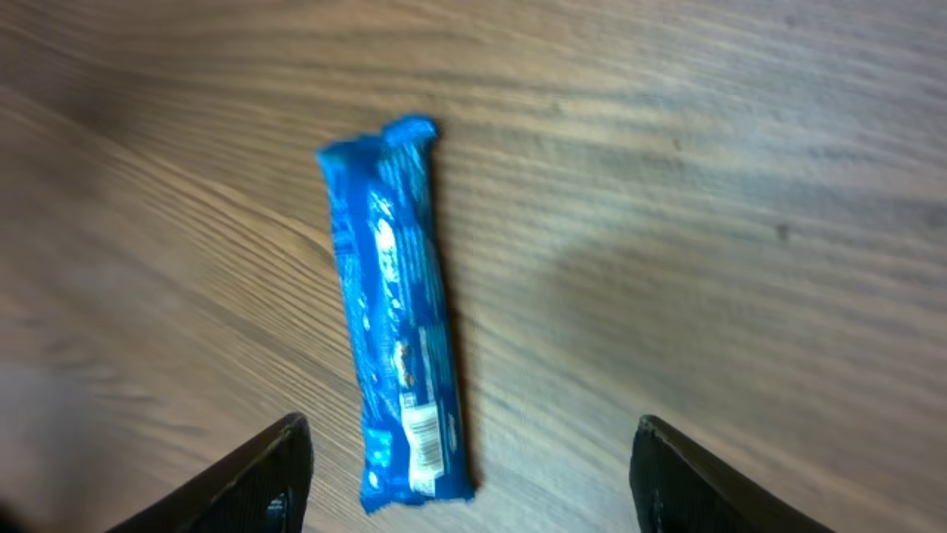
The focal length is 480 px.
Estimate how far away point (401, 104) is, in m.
0.24
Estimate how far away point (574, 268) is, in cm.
22.0
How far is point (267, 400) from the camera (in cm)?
29.8
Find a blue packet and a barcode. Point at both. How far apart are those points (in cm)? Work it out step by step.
Blue packet: pixel (373, 165), depth ≈ 21.6 cm
Barcode: pixel (419, 416), depth ≈ 22.3 cm
Gap across the image ≈ 11.7 cm
Depth gap = 22.3 - 21.6 = 0.7 cm
Distance = sqrt(gap across the image^2 + depth gap^2) = sqrt(11.7^2 + 0.7^2) = 11.7 cm
